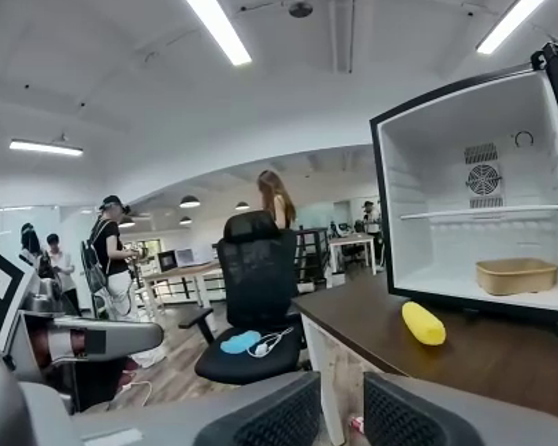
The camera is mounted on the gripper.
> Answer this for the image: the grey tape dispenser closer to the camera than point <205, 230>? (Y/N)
Grey tape dispenser not found
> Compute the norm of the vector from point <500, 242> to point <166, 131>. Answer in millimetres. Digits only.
4363
